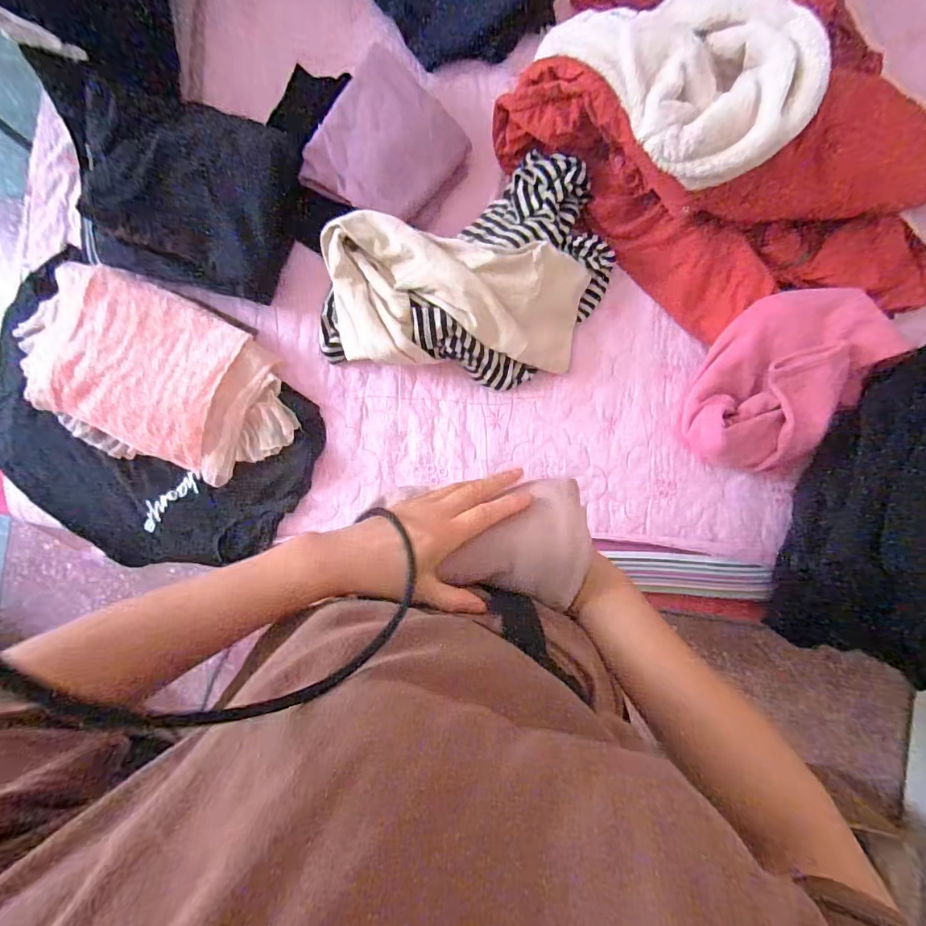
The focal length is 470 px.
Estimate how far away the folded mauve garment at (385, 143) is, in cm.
75.3
